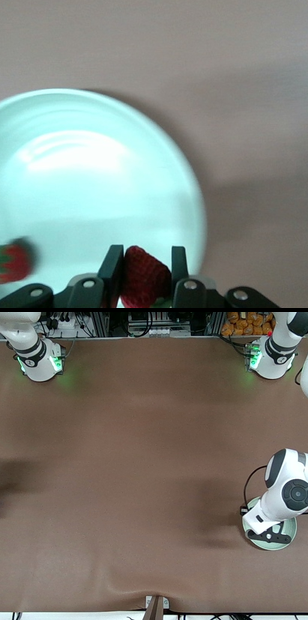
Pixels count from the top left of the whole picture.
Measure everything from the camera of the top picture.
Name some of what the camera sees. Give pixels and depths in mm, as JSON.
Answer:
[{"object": "red strawberry", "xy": [143, 281], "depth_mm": 136}, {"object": "plate", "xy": [73, 168], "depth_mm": 230}]

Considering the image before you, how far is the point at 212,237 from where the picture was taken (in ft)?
0.76

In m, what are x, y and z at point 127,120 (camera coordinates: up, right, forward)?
(0.023, -0.018, 0.205)

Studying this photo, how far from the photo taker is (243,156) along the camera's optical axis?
21.9cm

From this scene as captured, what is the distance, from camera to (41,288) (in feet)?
0.37

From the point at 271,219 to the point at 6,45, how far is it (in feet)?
0.81

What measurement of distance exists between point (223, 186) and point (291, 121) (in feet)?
0.23

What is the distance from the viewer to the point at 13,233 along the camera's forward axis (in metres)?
0.24

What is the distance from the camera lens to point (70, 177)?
23.1 centimetres

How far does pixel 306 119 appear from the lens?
211 millimetres

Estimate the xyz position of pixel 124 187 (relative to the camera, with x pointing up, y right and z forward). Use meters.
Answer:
(-0.026, -0.023, 0.226)

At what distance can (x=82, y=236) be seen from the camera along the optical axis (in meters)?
0.24

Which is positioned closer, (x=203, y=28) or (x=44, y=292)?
(x=44, y=292)

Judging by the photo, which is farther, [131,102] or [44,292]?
[131,102]

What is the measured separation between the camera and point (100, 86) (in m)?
0.22

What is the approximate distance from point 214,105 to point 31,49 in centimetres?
14.6

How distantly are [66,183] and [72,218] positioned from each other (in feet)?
0.10

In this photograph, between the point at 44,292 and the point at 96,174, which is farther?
the point at 96,174
